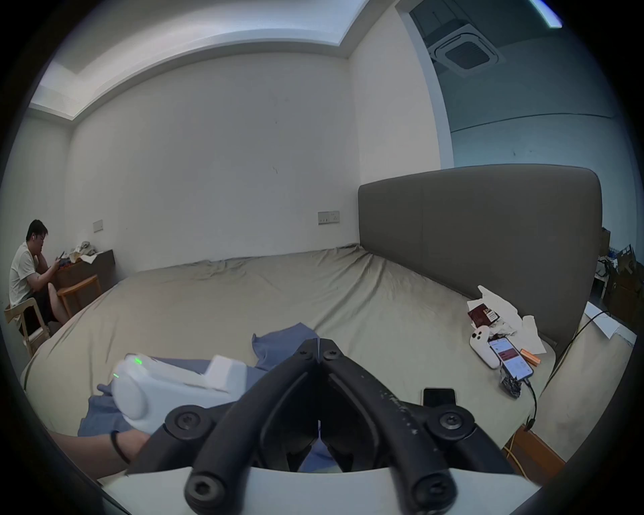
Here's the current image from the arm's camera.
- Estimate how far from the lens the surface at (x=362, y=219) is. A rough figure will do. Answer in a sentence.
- Along the camera's viewing axis, the surface at (x=362, y=219) is 143 cm out.
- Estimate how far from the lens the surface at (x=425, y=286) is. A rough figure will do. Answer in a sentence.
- Along the camera's viewing axis, the surface at (x=425, y=286) is 74 cm out.
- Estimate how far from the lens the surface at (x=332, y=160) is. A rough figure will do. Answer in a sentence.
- Along the camera's viewing axis, the surface at (x=332, y=160) is 136 cm out.
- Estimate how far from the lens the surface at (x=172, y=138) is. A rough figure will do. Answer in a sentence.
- Along the camera's viewing axis, the surface at (x=172, y=138) is 98 cm out.
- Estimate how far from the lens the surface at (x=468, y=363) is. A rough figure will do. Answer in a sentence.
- Along the camera's viewing axis, the surface at (x=468, y=363) is 32 cm out.
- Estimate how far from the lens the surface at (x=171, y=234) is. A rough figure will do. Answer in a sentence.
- Along the camera's viewing axis, the surface at (x=171, y=234) is 116 cm out.
